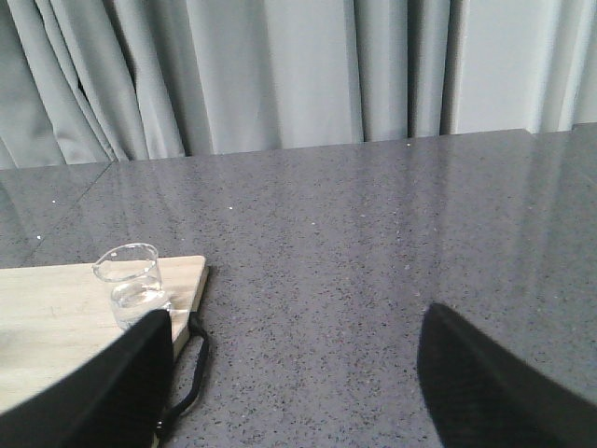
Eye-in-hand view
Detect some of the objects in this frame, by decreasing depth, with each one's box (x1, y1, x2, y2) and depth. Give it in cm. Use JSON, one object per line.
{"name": "white curtain", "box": [0, 0, 597, 168], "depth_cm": 69.1}
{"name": "wooden board", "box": [0, 256, 207, 413], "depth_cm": 40.2}
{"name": "clear glass cup", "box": [92, 243, 172, 329], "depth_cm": 36.2}

